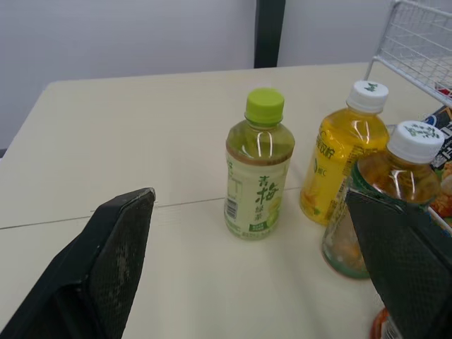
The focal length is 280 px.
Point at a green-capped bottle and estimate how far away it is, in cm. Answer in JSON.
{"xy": [260, 169], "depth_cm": 23.3}
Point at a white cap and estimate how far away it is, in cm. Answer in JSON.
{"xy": [417, 142], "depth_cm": 18.0}
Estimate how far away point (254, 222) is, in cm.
28.2
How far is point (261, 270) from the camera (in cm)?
27.7
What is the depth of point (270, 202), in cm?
26.7
